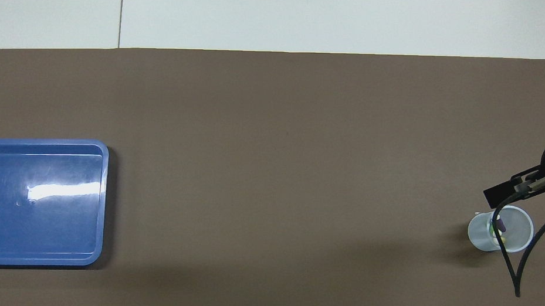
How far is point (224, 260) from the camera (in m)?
0.859
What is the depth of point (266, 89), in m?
0.925
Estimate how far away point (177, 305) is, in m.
0.849
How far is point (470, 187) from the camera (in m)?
0.893
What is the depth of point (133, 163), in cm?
88.9
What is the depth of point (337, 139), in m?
0.907
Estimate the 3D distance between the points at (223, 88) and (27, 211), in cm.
50.6
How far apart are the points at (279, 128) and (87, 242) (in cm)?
48.4
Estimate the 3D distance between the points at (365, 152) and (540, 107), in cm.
42.1
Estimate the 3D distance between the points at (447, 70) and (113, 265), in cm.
86.8
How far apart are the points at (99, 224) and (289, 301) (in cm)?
43.2
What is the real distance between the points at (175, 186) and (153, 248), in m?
0.142
